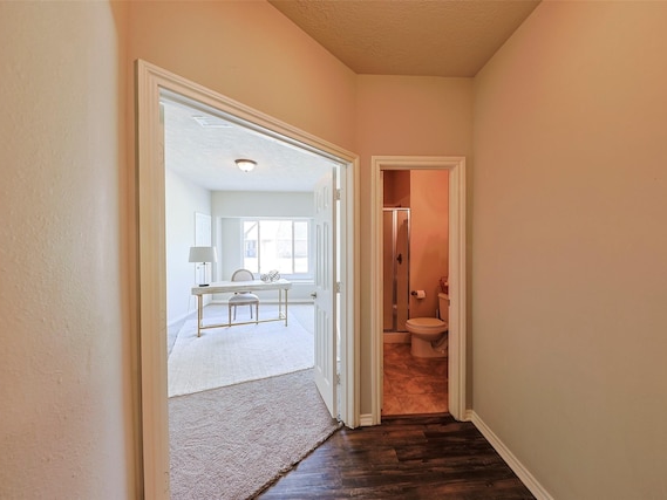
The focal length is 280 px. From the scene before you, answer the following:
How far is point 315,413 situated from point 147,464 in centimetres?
135

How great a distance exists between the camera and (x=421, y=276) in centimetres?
386

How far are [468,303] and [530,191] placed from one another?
93 cm

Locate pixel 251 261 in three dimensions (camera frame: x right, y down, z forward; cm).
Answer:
(-187, 27, 665)

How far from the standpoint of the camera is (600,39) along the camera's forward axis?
112cm

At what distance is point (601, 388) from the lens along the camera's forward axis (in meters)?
1.13

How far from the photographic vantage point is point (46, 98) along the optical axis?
0.64m

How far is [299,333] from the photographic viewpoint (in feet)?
14.4

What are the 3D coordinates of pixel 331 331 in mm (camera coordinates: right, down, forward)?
(-12, 638, 2209)

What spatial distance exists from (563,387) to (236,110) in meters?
2.02

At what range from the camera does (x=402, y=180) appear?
4.14 meters

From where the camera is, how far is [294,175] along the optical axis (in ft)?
16.1

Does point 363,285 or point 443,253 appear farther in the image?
point 443,253

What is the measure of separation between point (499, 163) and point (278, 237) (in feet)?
18.0

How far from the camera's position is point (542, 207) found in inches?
56.6

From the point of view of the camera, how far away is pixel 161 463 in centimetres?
116

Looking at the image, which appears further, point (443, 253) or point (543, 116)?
point (443, 253)

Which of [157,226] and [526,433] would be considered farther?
[526,433]

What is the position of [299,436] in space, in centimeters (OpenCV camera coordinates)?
(-23, 129, 198)

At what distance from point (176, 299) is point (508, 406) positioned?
4.81 m

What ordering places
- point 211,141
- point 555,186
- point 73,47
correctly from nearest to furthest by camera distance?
point 73,47, point 555,186, point 211,141

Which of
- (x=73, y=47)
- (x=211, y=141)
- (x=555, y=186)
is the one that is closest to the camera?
(x=73, y=47)

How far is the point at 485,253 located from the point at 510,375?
78 centimetres
